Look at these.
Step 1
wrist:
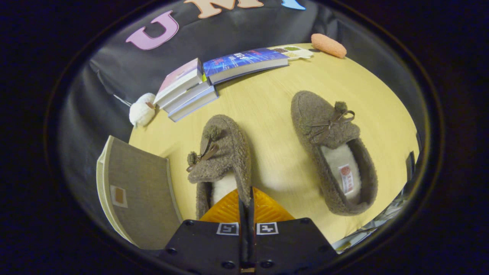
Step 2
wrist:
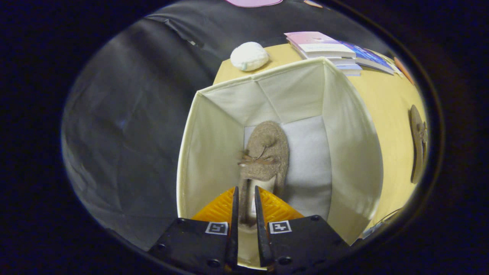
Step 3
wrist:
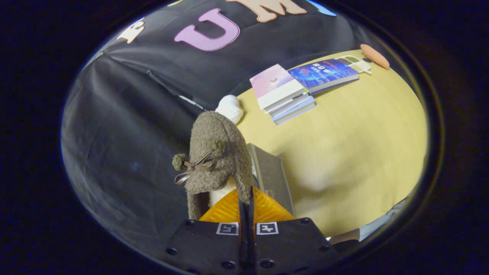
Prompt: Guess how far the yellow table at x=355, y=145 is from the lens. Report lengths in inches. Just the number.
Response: 10.1

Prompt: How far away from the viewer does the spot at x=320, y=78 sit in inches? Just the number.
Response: 13.1

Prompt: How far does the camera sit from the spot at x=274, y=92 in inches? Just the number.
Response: 15.3

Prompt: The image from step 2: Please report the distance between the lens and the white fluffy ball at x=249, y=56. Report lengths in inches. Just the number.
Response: 12.1

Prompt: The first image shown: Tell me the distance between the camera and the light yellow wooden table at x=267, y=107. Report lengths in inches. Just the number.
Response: 10.7

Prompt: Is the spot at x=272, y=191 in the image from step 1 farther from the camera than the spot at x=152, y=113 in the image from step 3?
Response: no

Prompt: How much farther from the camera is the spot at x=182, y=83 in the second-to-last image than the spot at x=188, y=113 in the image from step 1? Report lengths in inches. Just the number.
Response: 3.0

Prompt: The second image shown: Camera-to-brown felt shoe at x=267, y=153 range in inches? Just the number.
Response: 9.4

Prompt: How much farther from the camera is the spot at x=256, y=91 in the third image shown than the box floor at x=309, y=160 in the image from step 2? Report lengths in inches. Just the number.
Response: 9.1

